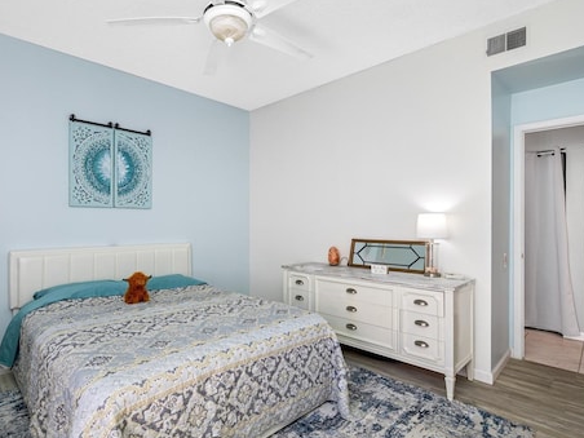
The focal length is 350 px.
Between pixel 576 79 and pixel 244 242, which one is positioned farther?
pixel 244 242

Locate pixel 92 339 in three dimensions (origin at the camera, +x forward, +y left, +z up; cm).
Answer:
(197, 115, -69)

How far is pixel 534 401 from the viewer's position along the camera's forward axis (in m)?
2.65

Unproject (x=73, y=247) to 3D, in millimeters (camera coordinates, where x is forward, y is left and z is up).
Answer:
(3303, 2106, -273)

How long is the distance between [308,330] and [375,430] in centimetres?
73

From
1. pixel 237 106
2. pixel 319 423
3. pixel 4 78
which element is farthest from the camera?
pixel 237 106

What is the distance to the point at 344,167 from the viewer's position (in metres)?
3.99

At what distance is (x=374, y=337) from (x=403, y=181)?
1.51 meters

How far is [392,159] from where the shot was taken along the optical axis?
360 cm

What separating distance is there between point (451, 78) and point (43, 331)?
146 inches

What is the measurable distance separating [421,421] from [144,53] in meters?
3.79

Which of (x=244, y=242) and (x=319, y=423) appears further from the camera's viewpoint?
(x=244, y=242)

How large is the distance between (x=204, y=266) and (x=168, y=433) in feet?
9.64

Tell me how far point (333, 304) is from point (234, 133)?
9.04 ft

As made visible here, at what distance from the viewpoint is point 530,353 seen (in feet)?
11.9

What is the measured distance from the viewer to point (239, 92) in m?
4.32

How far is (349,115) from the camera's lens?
12.9 feet

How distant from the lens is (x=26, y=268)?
2976 mm

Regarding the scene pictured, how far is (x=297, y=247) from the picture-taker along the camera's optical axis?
4.42m

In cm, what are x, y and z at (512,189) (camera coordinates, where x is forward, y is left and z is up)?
(345, -208, 28)

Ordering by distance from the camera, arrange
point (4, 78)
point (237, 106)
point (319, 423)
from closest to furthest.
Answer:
1. point (319, 423)
2. point (4, 78)
3. point (237, 106)

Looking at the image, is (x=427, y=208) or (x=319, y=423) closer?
(x=319, y=423)

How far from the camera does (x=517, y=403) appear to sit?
2603 millimetres
